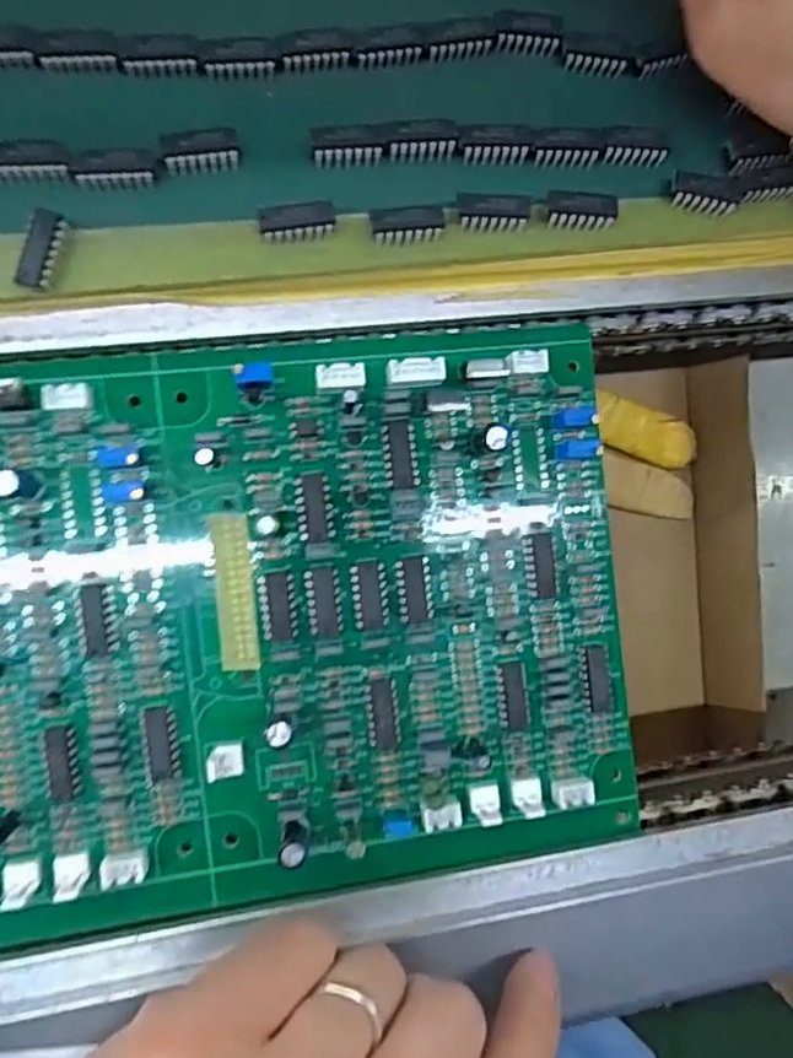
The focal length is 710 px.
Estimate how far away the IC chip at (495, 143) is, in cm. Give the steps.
Edge pixels: (458, 143), (532, 145)
True size ~ 1.9 cm
Size in the image = sqrt((532 - 458)**2 + (145 - 143)**2) = 74 px
Depth = focal length * true size / size in the image = 710 * 1.9 / 74 = 18.2 cm
